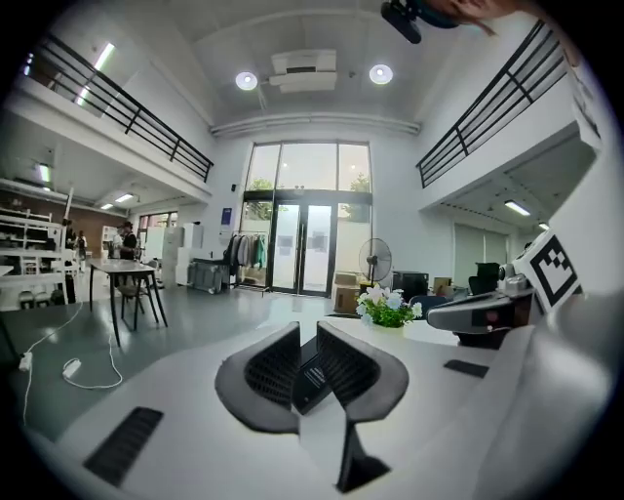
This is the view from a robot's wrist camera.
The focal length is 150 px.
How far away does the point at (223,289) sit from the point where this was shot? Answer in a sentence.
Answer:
It's roughly 3.29 m from the lens.
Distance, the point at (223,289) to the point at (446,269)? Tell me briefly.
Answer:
Estimated: 5.61 m.
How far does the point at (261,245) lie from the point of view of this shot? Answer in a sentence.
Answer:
The point at (261,245) sits about 3.24 m away.
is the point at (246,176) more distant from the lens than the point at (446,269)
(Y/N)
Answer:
Y.
